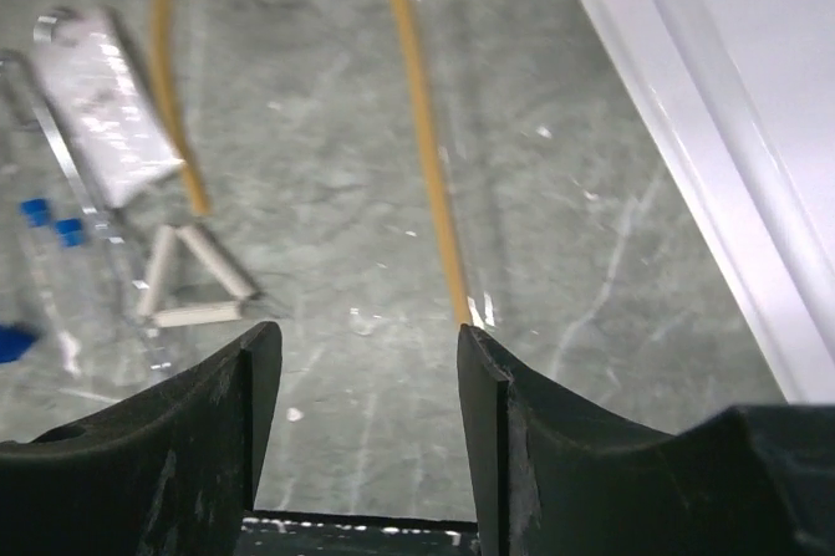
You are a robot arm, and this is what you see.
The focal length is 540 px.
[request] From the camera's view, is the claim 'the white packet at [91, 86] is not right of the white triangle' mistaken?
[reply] no
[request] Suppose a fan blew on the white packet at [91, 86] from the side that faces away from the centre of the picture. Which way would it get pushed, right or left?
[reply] right
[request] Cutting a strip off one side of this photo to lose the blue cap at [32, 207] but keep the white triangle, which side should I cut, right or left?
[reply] left
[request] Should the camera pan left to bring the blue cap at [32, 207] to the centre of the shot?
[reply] yes
